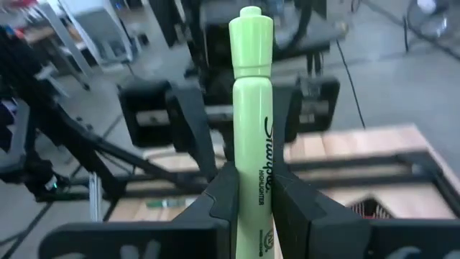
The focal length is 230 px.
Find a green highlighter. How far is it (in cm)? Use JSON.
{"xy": [251, 27], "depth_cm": 8.9}
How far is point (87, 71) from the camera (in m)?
3.81
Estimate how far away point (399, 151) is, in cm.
51.5
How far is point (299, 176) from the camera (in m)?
0.53
